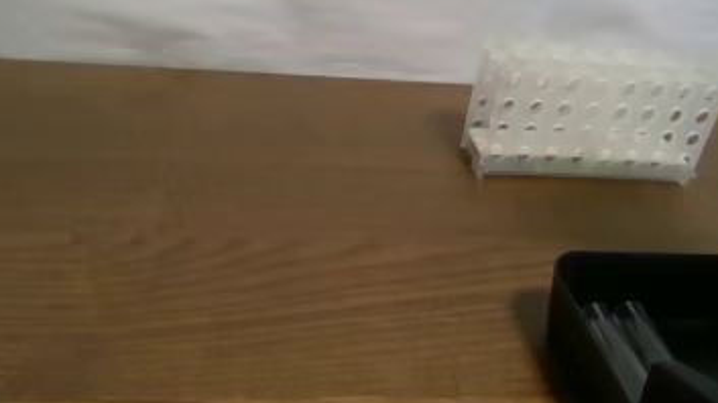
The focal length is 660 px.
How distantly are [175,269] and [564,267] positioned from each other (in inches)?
8.52

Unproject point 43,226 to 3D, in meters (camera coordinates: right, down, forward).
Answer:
(-0.193, 0.016, 0.392)

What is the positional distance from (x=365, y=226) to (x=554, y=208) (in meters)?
0.147

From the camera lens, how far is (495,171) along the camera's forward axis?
514 millimetres

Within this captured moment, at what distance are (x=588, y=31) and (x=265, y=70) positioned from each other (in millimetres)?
320

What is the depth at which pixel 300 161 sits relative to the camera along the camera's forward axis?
1.620ft

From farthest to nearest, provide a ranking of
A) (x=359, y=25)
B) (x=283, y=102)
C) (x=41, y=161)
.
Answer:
(x=359, y=25) > (x=283, y=102) > (x=41, y=161)

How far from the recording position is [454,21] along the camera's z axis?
62.7 centimetres

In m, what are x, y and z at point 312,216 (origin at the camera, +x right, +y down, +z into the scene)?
(-0.032, 0.009, 0.437)

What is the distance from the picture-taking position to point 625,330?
14.79 inches

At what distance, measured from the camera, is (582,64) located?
1.584ft

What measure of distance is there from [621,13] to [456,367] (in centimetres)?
45.1

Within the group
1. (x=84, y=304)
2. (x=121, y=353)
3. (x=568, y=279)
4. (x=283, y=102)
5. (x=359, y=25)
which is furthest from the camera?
(x=359, y=25)

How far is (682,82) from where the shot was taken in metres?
0.491

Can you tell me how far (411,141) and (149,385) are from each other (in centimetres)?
30.8

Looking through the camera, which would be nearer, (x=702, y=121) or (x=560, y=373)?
(x=560, y=373)

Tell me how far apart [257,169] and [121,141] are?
0.109 meters

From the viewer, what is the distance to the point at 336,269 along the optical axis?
15.58 inches

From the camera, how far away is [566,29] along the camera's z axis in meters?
0.647

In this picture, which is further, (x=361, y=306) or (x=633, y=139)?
(x=633, y=139)

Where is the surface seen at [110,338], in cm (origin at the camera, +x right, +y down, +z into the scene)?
(-12.5, 6.9, 32.8)

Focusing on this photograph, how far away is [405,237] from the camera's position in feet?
1.422

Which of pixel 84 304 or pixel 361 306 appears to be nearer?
pixel 84 304
